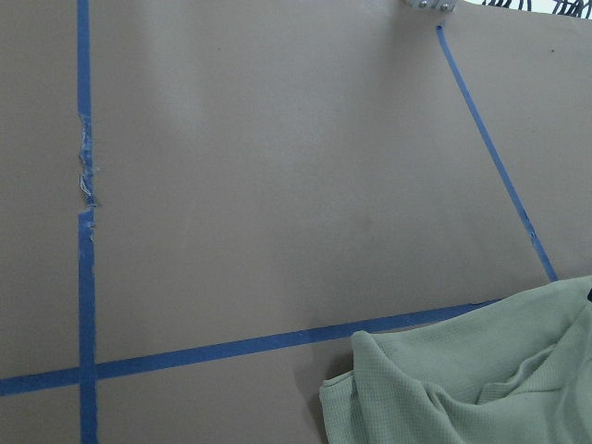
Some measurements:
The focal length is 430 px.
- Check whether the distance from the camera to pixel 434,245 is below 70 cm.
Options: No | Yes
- Yes
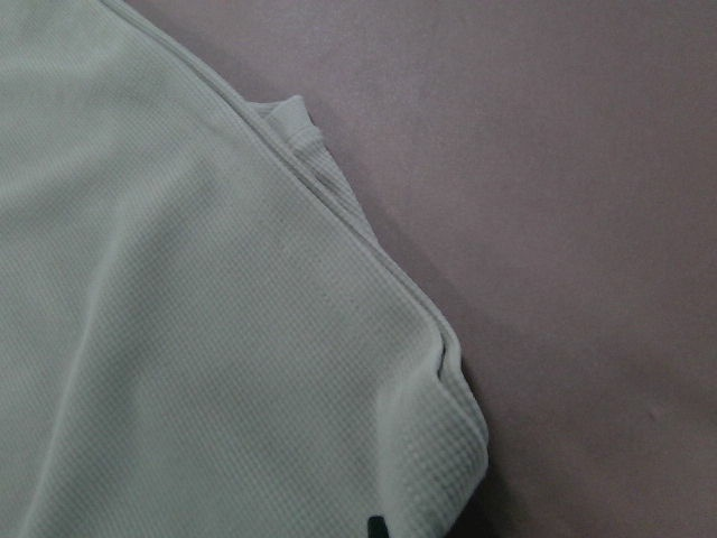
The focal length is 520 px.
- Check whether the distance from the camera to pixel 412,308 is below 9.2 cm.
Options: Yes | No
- No
